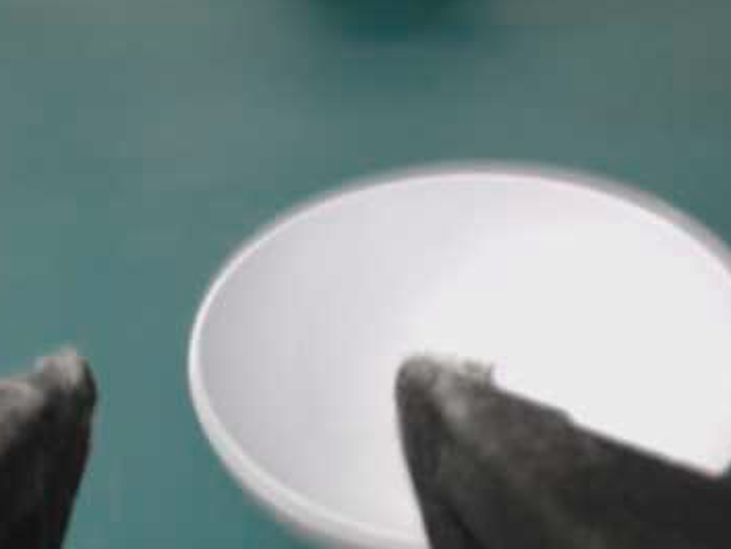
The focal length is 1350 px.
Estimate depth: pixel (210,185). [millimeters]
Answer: It's about 546mm away.
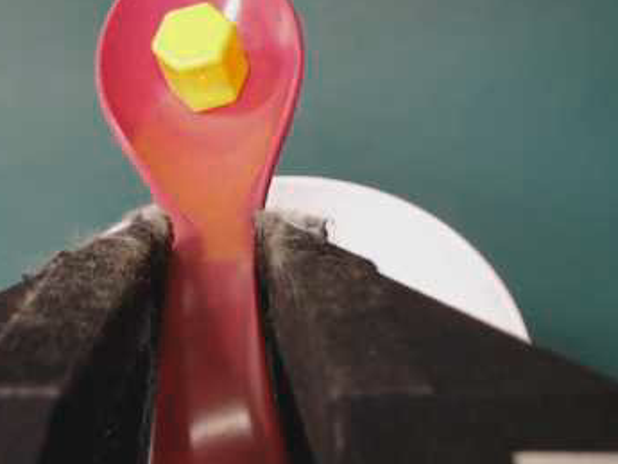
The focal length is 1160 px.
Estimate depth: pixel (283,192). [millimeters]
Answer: It's about 372mm away.
